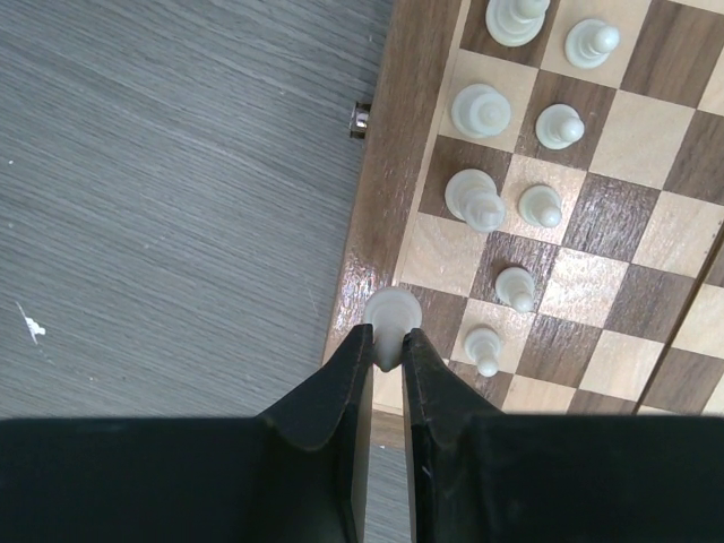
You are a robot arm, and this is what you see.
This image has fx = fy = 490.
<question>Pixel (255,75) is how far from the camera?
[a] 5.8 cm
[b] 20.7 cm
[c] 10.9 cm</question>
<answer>[b] 20.7 cm</answer>
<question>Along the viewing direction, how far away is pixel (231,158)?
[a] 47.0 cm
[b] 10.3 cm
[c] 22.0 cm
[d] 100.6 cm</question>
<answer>[c] 22.0 cm</answer>
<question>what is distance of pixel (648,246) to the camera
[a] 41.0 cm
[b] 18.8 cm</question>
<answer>[b] 18.8 cm</answer>
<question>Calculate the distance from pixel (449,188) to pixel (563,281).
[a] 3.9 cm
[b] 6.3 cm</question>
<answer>[b] 6.3 cm</answer>
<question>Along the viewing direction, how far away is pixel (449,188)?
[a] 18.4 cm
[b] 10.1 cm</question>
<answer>[a] 18.4 cm</answer>
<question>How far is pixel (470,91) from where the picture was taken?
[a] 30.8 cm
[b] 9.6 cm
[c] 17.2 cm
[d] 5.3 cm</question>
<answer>[c] 17.2 cm</answer>
